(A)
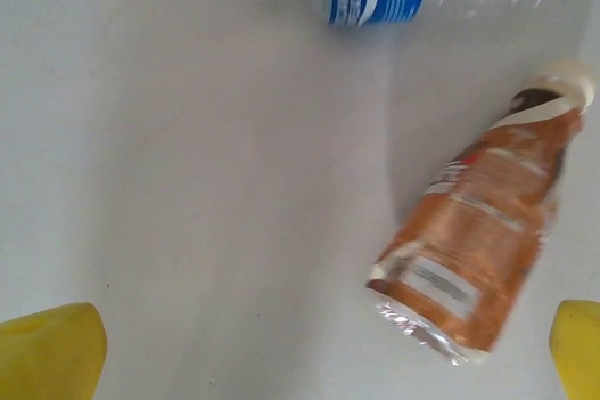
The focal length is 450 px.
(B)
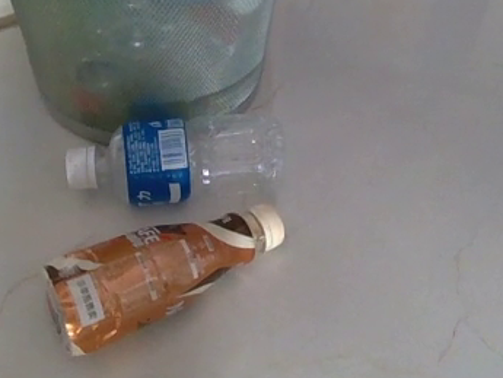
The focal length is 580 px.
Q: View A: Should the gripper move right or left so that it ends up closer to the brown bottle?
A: Right.
